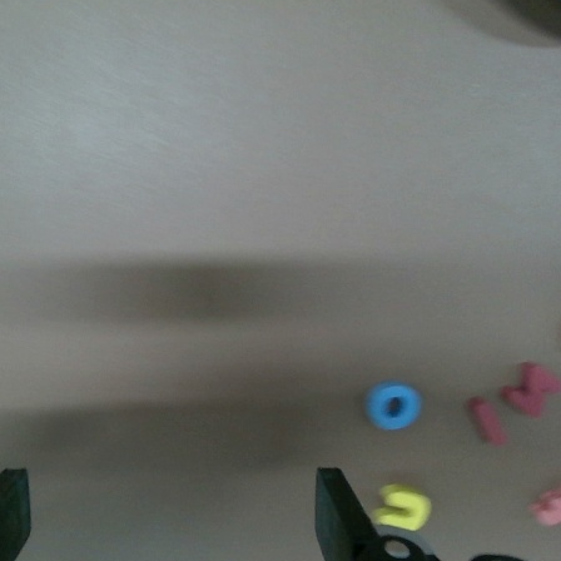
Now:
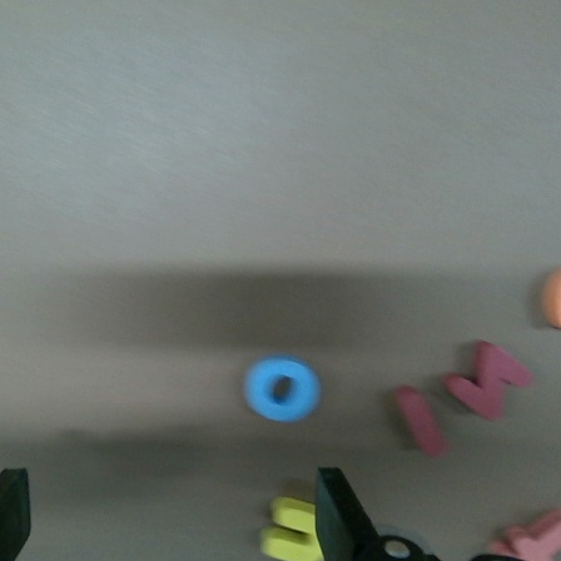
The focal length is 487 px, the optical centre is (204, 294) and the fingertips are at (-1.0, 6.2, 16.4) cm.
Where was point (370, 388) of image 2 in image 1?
[454, 401]
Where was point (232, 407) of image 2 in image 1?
[351, 421]
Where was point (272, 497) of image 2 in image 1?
[381, 485]
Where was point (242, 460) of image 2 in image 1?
[361, 460]
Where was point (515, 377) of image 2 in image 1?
[551, 387]
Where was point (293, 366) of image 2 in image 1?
[402, 389]
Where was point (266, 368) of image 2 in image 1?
[381, 392]
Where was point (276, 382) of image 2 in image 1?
[389, 402]
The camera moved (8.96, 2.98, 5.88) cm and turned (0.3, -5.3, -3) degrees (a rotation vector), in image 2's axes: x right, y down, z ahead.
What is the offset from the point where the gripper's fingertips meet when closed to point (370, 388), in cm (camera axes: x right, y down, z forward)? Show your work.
In image 1: (454, 401)
Lens distortion: small
With the camera's turn undone = (454, 401) rotated by (-0.3, 5.3, 3) degrees = (508, 424)
Shift in x = 508 − 370 = 138 px
Pixels from centre = 508 − 204 = 304 px
Depth = (focal length × move right − pixels from centre × move ahead) / shift = (487 × 8.96 − 304 × 5.88) / 138 = (4363.52 − 1787.52) / 138 = 2576 / 138 = 18.7 cm
Right of the camera = (x − centre x) × depth / focal length = (370 − 204) × 18.7 / 487 = 6.4 cm
Down from the camera = (y − centre y) × depth / focal length = (388 − 294) × 18.7 / 487 = 3.6 cm
Offset = (right, down, depth) − fingertips = (6.4, 3.6, 18.7) − (-1.0, 6.2, 16.4) = (7.4, -2.6, 2.3) cm
If I closed now, would that point be between the fingertips? no
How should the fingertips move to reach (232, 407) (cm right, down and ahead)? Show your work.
In image 1: (351, 421)
Lens distortion: small
With the camera's turn undone = (351, 421) rotated by (-0.3, 5.3, 3) degrees = (395, 437)
Shift in x = 395 − 232 = 163 px
Pixels from centre = 395 − 204 = 191 px
Depth = (focal length × move right − pixels from centre × move ahead) / shift = (487 × 8.96 − 191 × 5.88) / 163 = (4363.52 − 1123.08) / 163 = 3240.44 / 163 = 19.9 cm
Right of the camera = (x − centre x) × depth / focal length = (232 − 204) × 19.9 / 487 = 1.1 cm
Down from the camera = (y − centre y) × depth / focal length = (407 − 294) × 19.9 / 487 = 4.6 cm
Offset = (right, down, depth) − fingertips = (1.1, 4.6, 19.9) − (-1.0, 6.2, 16.4) = (2.1, -1.6, 3.5) cm
If I closed now, would that point be between the fingertips? no
